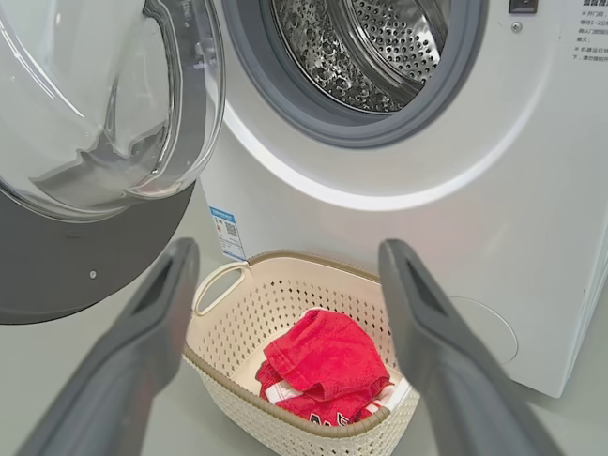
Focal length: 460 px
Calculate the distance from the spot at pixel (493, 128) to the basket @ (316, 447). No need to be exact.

The estimated distance from the basket @ (316, 447) to the spot at pixel (493, 128) is 35 cm.

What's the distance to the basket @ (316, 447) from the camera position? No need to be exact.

The basket @ (316, 447) has a depth from the camera of 45 cm.

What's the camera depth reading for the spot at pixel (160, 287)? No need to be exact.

The distance from the camera to the spot at pixel (160, 287) is 9 cm.

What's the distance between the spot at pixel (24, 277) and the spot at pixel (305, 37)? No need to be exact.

Between the spot at pixel (24, 277) and the spot at pixel (305, 37), the distance is 41 cm.

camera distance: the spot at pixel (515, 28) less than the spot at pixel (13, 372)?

Yes

